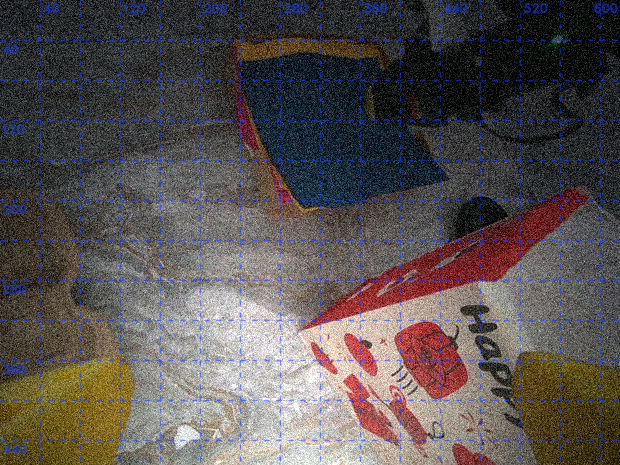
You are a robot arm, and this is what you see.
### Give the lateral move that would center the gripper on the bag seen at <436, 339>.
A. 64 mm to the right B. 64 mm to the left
A.

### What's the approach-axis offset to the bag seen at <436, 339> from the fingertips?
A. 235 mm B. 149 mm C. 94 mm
C.

